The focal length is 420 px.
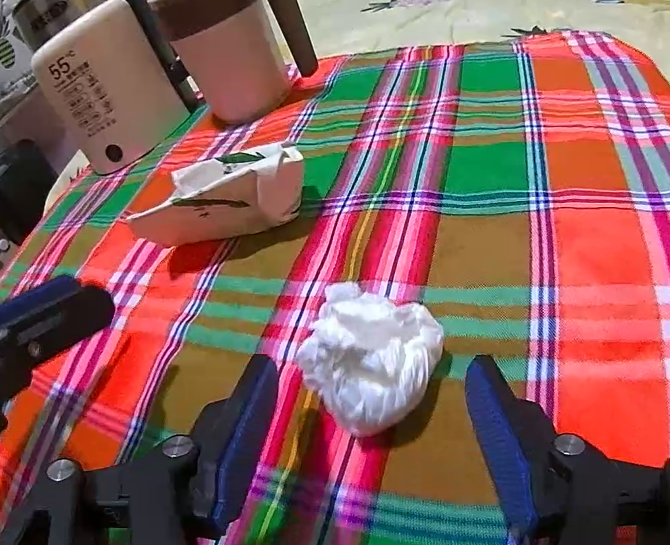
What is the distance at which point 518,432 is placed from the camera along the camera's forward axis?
7.9cm

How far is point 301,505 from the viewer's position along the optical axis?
123 mm

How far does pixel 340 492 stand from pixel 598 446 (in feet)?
0.274

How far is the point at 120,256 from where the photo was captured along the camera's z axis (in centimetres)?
25.9

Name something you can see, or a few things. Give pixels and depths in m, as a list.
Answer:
- crumpled tissue (373,358): 0.115 m

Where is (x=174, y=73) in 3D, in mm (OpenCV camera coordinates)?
(-167, -200, 367)

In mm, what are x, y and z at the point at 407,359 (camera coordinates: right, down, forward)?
(21, 25, 117)

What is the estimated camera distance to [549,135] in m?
0.197

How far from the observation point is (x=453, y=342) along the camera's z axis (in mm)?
143

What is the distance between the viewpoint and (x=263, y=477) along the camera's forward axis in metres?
0.133

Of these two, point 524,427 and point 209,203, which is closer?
point 524,427

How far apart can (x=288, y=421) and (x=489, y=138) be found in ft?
0.584

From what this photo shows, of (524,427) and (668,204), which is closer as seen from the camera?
(524,427)

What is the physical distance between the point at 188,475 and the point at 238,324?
0.113 meters

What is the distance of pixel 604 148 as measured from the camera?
0.177 m

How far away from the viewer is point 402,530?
10.8 centimetres

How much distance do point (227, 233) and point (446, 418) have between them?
0.149 m
